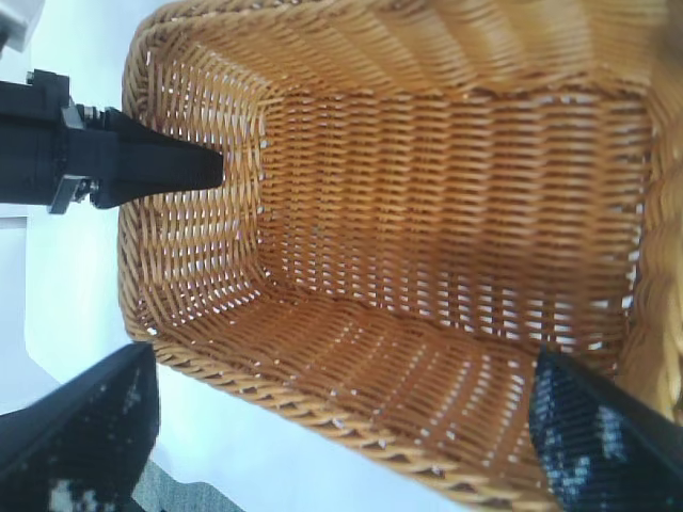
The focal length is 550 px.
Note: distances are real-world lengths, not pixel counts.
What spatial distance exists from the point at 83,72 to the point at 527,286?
42.2cm

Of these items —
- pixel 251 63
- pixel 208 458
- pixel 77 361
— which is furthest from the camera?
pixel 77 361

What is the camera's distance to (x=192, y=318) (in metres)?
0.31

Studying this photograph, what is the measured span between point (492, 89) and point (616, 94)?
51 mm

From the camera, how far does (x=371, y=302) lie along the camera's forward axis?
0.30m

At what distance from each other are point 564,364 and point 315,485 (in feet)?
0.85

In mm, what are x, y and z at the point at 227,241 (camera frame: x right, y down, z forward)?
(-72, -1, 335)

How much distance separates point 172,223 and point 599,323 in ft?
0.73

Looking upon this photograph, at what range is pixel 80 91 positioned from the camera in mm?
483

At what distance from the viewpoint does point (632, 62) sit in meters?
0.20

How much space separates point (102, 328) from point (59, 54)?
25.3 centimetres

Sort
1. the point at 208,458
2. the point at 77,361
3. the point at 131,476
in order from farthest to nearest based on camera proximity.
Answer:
the point at 77,361
the point at 208,458
the point at 131,476

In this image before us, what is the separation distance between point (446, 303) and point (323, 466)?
0.13 meters

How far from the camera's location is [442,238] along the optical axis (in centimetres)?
26.9

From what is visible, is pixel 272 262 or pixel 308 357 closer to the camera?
pixel 308 357

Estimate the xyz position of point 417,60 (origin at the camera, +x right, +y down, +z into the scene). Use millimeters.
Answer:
(32, -80, 239)

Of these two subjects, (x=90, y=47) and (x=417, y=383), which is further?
(x=90, y=47)

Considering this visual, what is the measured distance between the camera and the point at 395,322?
28.7cm

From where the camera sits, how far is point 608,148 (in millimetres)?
221

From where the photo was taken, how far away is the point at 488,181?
253 mm

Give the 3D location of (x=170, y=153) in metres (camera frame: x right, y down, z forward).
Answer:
(-0.081, -0.042, 0.255)

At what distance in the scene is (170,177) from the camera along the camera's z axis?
0.26 m
